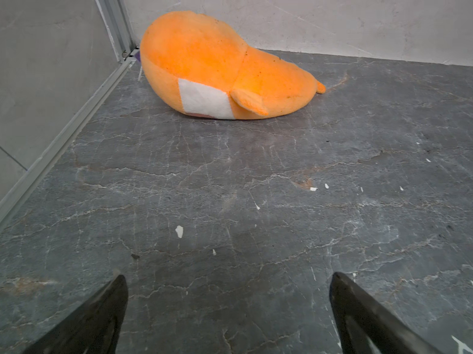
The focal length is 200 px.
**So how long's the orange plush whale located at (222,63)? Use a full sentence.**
At full length, the orange plush whale located at (222,63) measures close to 6.5 inches.

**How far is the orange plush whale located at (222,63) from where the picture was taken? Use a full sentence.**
From the lens, the orange plush whale located at (222,63) is about 7.7 inches away.

